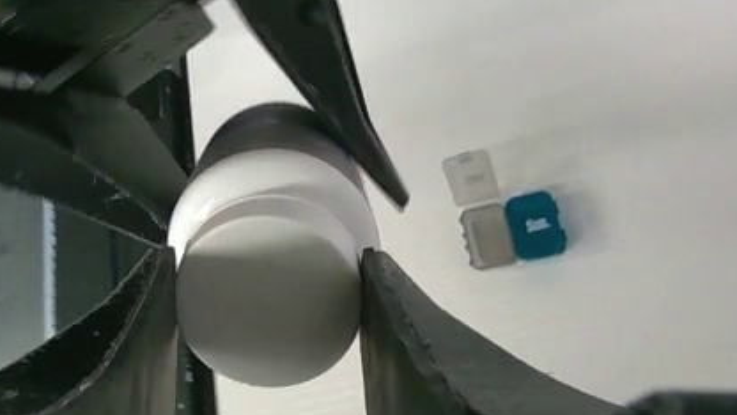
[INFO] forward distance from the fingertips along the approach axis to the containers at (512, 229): 16.6 centimeters
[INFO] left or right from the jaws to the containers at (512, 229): right
